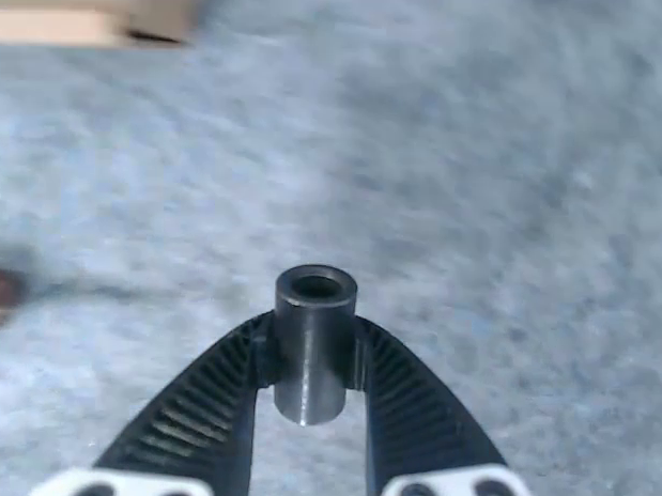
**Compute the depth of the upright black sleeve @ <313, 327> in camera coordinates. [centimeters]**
It's roughly 10.7 cm from the lens.

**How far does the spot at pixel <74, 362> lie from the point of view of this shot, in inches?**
About 6.2 in.

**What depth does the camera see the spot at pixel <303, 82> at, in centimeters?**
Maybe 12.9 cm.

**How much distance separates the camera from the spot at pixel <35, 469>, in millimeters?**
Depth: 172 mm.

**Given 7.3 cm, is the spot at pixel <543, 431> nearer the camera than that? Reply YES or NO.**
NO.

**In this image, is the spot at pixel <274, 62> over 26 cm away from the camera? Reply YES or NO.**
NO.

